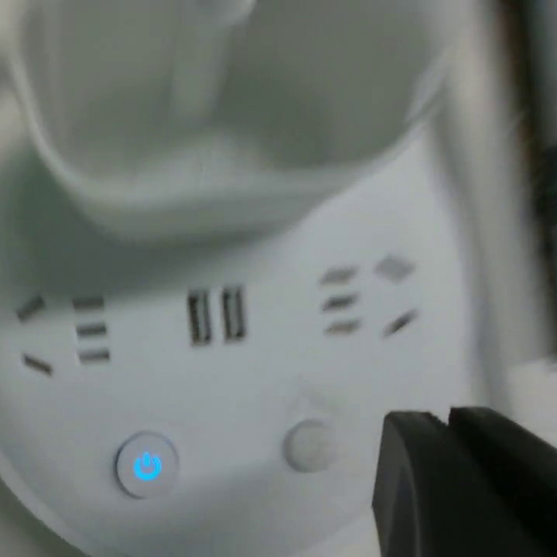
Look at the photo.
in this photo, which way does the blue-lit power button at (146, 466) have to slide to end up at the plain round button at (309, 446): right or left? right
Is the plain round button at (309, 446) too wide for a 3 centimeters grip? Return a boolean. false
